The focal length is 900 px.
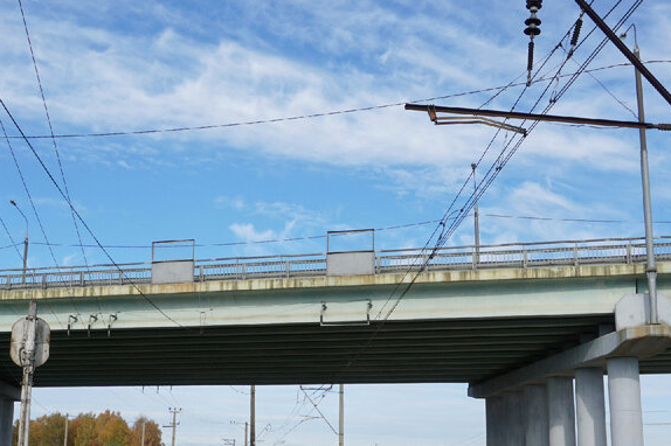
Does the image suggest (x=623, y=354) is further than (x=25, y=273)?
No

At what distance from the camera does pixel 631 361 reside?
2728cm

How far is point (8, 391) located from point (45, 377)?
75.2 inches

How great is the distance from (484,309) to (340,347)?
7693mm

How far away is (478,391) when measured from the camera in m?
42.0

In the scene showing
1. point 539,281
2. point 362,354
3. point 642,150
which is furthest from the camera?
point 362,354

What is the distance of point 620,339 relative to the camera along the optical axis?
26365 mm

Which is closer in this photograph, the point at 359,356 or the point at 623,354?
the point at 623,354

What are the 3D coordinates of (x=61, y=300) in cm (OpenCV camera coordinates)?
(-1020, 289, 3244)

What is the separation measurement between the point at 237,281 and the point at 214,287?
2.76 ft

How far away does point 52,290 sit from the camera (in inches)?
1282

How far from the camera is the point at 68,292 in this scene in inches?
1267

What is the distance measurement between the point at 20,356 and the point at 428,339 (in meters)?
18.1

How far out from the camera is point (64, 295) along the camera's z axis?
32129mm

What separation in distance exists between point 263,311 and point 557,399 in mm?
10928

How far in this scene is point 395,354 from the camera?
118 ft

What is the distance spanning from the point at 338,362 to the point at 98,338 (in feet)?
34.4

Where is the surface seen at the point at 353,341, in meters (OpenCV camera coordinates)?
(0.65, 4.44, 33.28)

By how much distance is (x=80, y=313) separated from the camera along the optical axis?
106ft

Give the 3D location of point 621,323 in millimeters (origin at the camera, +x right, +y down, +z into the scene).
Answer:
(8249, 2985, 26703)

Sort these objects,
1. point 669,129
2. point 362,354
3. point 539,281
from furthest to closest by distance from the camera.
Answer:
point 362,354 → point 539,281 → point 669,129

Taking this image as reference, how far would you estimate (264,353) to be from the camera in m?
36.3
